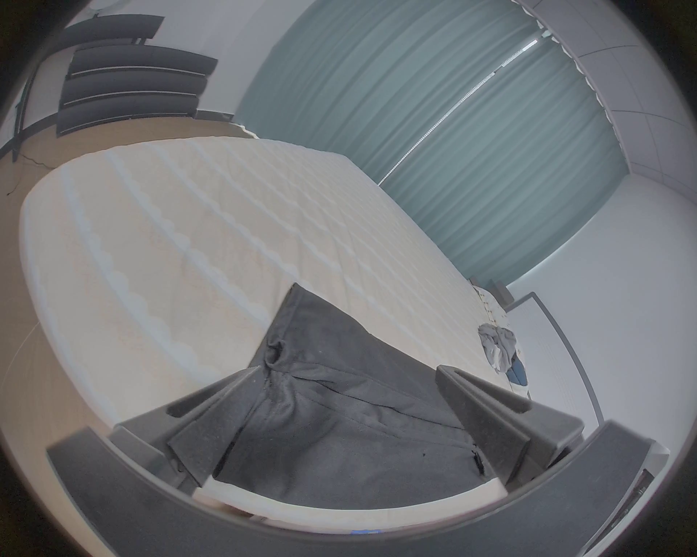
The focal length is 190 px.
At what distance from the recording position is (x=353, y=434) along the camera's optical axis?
0.146 metres

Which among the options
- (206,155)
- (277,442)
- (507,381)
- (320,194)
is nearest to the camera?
(277,442)

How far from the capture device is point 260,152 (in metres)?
0.395

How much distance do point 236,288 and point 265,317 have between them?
1.66 inches

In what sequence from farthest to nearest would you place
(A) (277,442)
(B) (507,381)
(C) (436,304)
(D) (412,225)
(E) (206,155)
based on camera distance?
(D) (412,225) > (B) (507,381) > (C) (436,304) > (E) (206,155) > (A) (277,442)

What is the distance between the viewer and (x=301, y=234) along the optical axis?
0.306m

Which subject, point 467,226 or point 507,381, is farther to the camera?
point 467,226

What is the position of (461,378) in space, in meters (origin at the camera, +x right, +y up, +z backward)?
(0.052, -0.045, -0.071)

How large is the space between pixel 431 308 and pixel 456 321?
0.618 ft

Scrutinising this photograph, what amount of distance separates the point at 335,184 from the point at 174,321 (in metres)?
0.621

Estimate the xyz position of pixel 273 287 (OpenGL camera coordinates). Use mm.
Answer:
(-85, -9, -210)

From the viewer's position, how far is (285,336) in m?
0.173

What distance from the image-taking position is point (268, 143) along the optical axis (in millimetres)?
459

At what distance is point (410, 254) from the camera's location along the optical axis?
66.4 cm

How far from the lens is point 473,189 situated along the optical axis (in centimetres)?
133.6

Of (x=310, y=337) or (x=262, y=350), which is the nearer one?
(x=262, y=350)

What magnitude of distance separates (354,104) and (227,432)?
1.924 metres

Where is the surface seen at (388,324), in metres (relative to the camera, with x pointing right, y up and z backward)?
(0.073, -0.078, -0.319)

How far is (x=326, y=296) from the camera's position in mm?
259

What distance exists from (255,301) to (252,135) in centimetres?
245.8

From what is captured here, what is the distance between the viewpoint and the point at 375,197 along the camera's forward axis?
0.897 metres

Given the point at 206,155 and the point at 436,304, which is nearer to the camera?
the point at 206,155

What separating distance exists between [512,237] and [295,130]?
7.582 feet
